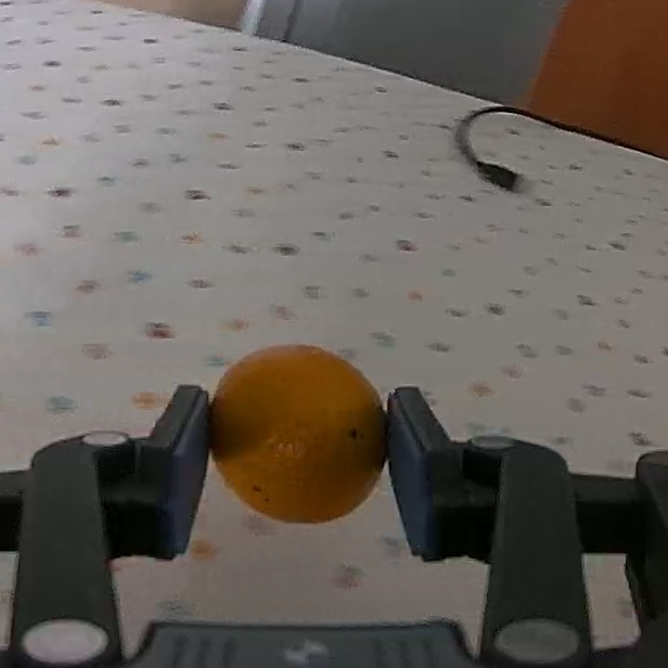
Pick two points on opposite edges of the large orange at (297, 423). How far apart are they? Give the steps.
Actual size ≈ 3.4 cm
Endpoints: (297, 345), (297, 522)
Apparent size = 522 - 345 = 177 px
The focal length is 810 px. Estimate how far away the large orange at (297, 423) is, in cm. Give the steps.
Distance from the camera = focal length * actual size / apparent size = 810 * 3.4 / 177 = 15.6 cm
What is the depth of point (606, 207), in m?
0.448
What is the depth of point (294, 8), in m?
1.684
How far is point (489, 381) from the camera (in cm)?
28.1
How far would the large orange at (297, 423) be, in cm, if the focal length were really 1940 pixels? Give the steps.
Distance from the camera = focal length * actual size / apparent size = 1940 * 3.4 / 177 = 37.3 cm
